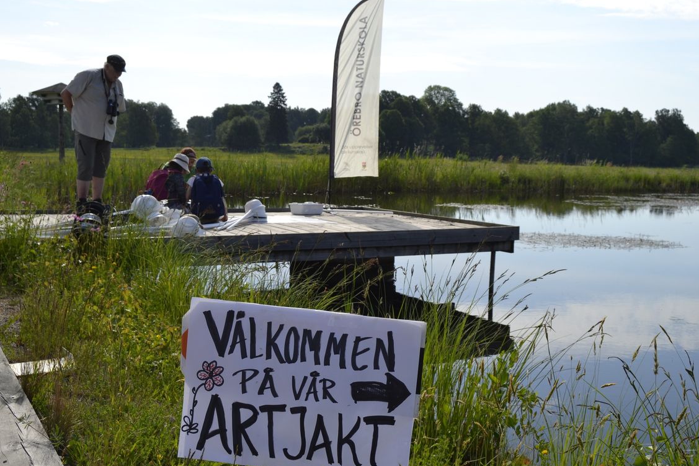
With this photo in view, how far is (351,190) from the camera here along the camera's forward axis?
19.6 m

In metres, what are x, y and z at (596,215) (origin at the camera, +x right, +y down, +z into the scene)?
(6.56, -0.48, 18.32)

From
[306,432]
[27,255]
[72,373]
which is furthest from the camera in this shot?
[27,255]

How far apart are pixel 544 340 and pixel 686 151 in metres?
82.1

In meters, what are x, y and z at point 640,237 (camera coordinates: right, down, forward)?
(6.04, 0.10, 14.35)

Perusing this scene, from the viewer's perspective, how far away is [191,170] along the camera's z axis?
1776 cm

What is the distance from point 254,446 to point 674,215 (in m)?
19.1

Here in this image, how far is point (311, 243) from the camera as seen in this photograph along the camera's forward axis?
25.0 ft

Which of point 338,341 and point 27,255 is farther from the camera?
point 27,255

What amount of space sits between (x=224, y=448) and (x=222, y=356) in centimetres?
29

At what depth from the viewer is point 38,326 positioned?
12.3ft

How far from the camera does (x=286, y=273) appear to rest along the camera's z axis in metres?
5.93

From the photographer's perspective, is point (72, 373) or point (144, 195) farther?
point (144, 195)

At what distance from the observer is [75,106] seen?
6950mm

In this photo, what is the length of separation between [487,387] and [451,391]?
0.60ft

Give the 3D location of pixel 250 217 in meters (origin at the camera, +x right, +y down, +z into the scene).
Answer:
(-1.21, -0.19, 8.50)

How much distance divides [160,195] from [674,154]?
8146cm

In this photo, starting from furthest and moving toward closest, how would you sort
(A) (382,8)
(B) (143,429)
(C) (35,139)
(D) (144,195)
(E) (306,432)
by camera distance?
1. (C) (35,139)
2. (A) (382,8)
3. (D) (144,195)
4. (B) (143,429)
5. (E) (306,432)

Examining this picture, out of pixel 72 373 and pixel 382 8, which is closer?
pixel 72 373

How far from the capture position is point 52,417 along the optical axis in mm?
2820

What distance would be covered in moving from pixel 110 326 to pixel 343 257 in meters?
4.82

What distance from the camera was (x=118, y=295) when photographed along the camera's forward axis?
468 centimetres

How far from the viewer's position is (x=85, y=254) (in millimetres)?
5809
